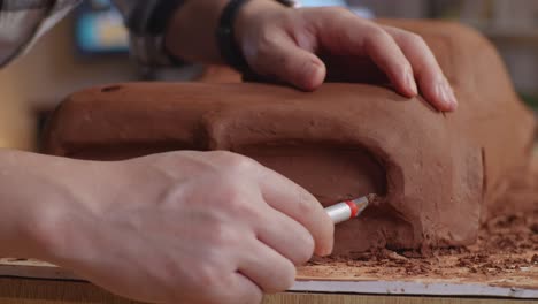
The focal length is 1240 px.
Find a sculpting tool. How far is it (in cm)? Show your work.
Pixel: (348, 209)
Endpoints: (329, 215), (375, 196)
Span in the image = √((375 − 329)² + (215 − 196)²) = 50 px
Physical span ≈ 3.1 cm
Distance from the camera = focal length × physical span ÷ span in the image = 1240 × 3.1 ÷ 50 = 76.9 cm
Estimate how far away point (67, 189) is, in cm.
69.0
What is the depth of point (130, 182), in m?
0.697
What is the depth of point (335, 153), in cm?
82.9
